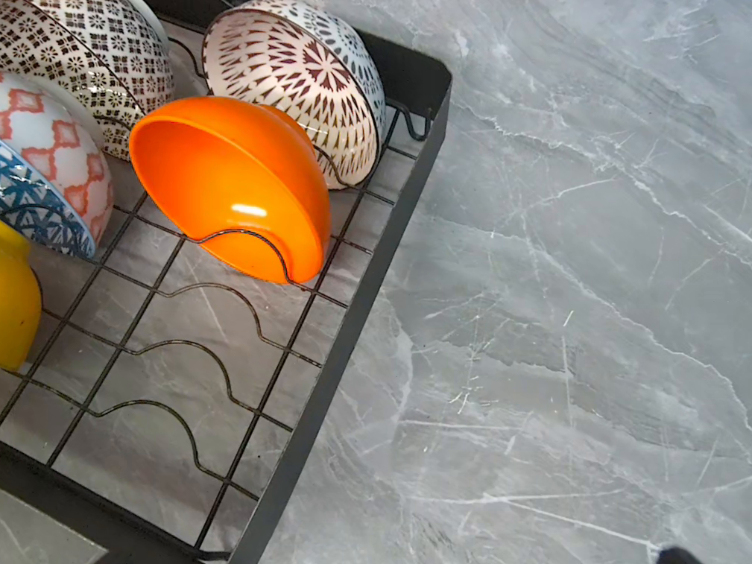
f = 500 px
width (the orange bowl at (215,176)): 113 mm.
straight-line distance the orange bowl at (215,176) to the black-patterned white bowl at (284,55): 76 mm.
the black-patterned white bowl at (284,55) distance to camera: 260 mm.
